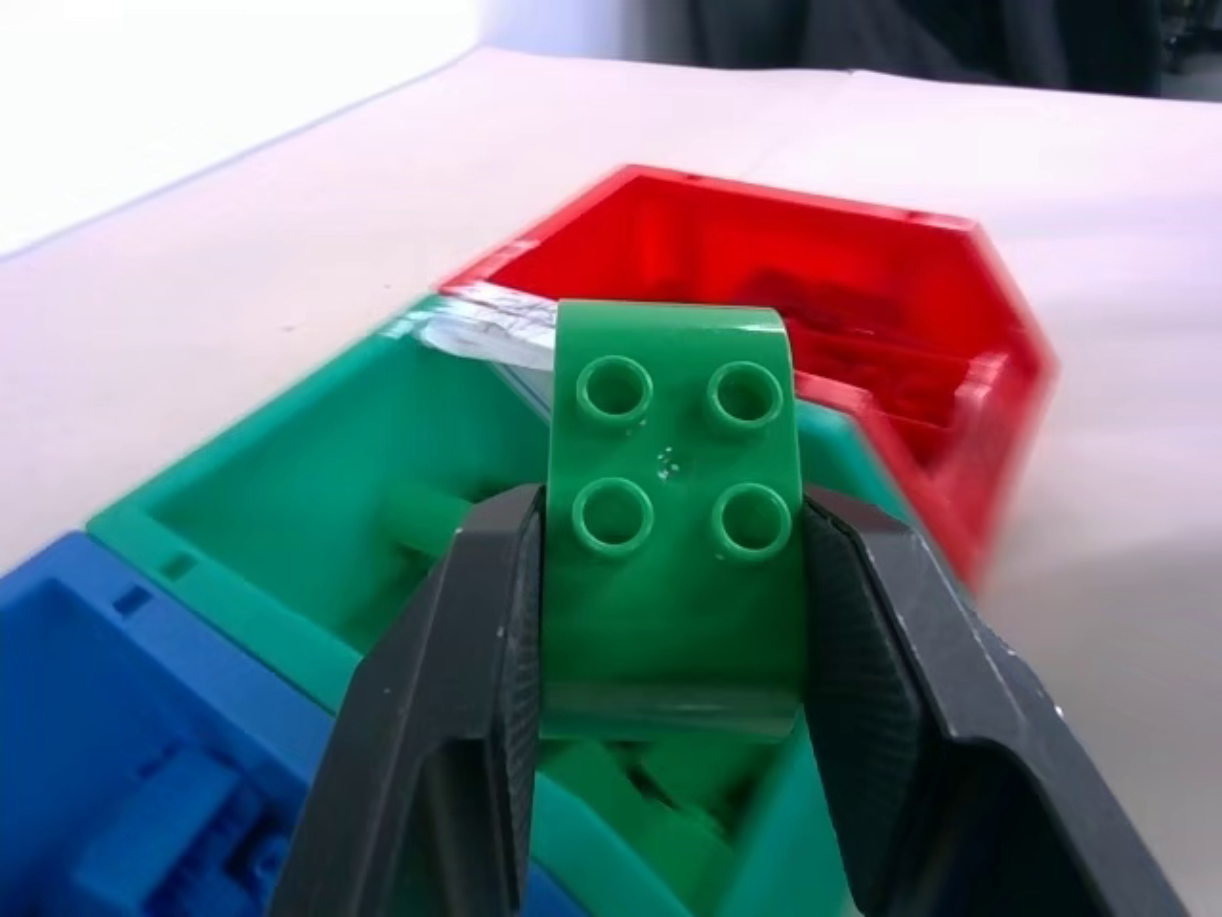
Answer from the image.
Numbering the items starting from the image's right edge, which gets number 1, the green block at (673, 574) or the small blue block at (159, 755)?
the green block
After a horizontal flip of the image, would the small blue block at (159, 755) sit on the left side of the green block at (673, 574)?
no
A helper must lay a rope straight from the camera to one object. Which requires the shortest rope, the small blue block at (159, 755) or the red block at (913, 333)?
the small blue block
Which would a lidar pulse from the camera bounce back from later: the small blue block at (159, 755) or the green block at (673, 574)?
the small blue block
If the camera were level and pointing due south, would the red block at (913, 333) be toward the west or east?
west
